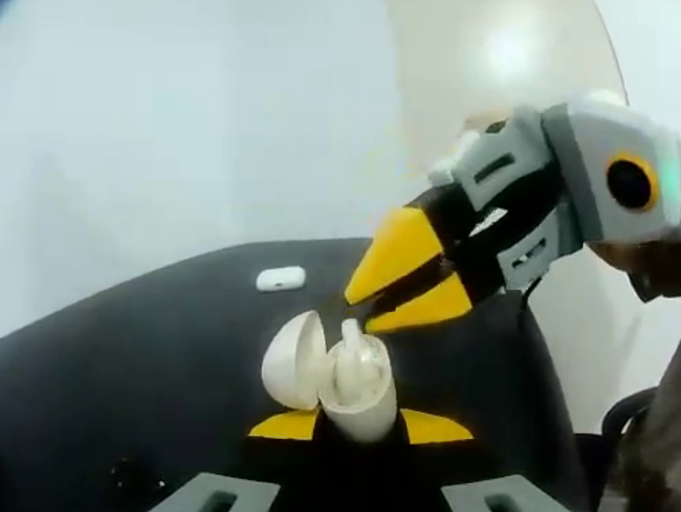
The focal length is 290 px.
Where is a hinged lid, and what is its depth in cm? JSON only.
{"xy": [292, 362], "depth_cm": 9.6}
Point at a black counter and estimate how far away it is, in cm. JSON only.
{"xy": [131, 366], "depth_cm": 16.9}
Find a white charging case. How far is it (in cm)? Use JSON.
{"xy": [354, 385], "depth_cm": 9.8}
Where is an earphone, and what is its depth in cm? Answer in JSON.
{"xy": [352, 338], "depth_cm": 10.9}
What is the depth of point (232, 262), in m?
0.524
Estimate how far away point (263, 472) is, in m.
0.063
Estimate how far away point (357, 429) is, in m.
0.095
